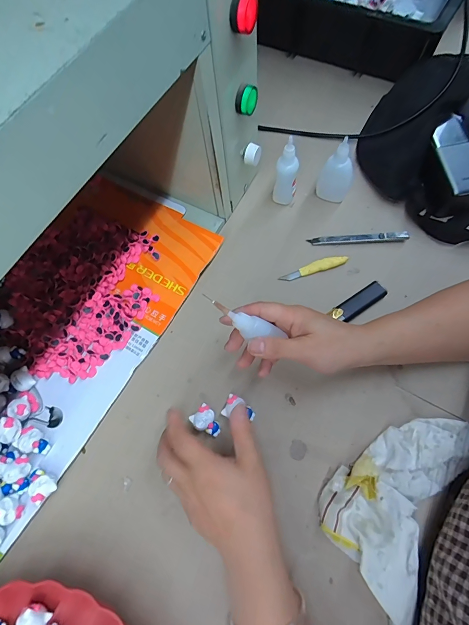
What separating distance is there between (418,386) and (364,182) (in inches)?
11.86

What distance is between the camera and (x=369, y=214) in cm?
47.4

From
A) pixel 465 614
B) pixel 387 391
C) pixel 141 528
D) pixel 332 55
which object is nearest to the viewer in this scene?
pixel 465 614

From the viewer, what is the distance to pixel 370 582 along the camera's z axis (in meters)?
0.291

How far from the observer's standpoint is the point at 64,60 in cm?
19.0

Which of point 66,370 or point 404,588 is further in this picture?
point 66,370

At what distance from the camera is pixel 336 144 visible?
54.3cm

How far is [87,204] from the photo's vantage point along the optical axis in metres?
0.485

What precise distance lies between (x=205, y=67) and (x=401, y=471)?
41.9 cm

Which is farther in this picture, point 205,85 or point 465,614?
point 205,85

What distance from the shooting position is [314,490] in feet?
1.117

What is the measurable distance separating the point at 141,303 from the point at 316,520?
310 mm

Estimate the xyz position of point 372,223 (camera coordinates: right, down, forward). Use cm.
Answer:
(19.2, -12.3, 46.7)

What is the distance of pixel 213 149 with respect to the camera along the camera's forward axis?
369mm

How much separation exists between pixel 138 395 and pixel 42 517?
156 mm

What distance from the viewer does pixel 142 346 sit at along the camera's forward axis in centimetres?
40.5

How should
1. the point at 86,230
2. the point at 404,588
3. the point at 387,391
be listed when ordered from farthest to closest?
1. the point at 86,230
2. the point at 387,391
3. the point at 404,588

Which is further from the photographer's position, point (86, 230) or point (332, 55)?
point (332, 55)

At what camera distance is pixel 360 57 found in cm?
57.5

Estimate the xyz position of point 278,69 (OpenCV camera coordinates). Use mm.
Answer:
(80, -442, 622)

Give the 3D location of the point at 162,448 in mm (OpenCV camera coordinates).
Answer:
(-70, 133, 322)

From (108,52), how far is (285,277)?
0.298 metres

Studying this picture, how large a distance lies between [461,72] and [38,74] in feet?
1.930
